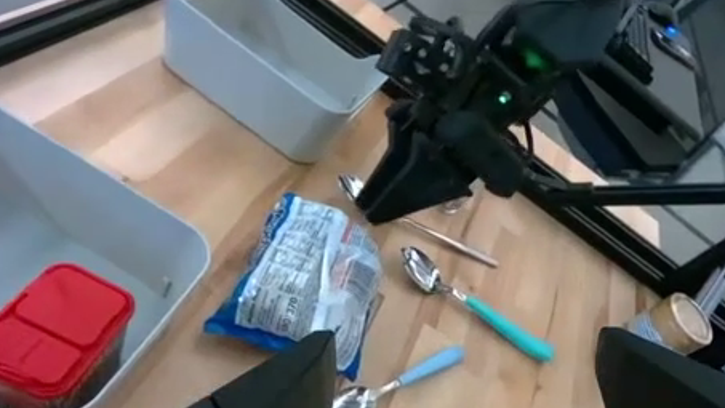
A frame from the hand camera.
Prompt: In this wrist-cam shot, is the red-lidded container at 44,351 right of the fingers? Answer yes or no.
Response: no

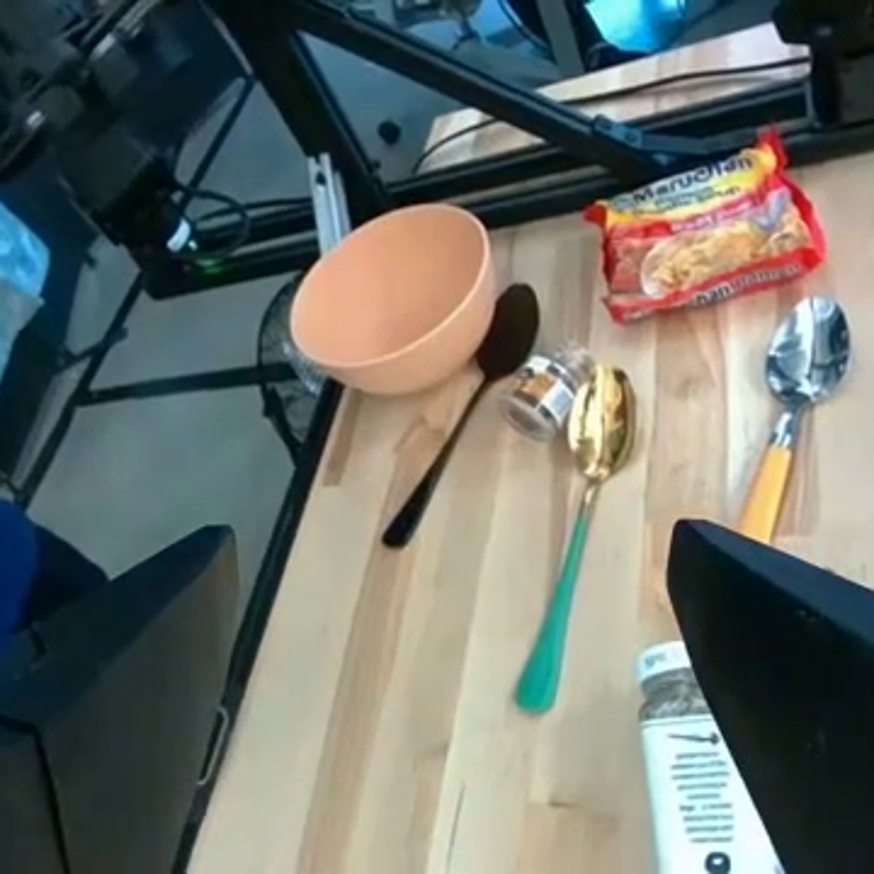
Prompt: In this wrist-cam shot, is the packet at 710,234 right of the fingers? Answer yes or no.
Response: yes

